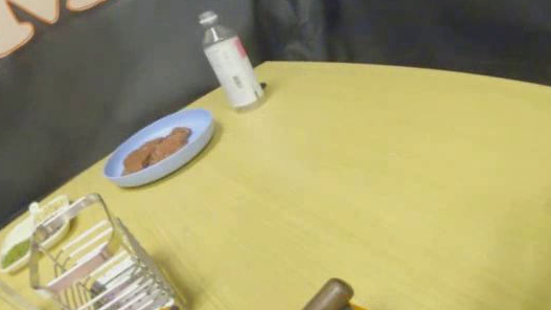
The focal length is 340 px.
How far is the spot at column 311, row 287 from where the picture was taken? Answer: 23 centimetres
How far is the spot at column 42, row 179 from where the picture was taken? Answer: 74 centimetres
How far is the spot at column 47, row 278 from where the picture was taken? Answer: 35 centimetres
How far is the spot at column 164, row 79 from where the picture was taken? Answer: 86 centimetres
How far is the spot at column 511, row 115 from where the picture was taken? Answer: 32 centimetres
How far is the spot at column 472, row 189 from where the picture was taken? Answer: 25 centimetres
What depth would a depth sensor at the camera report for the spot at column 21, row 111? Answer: 68 centimetres
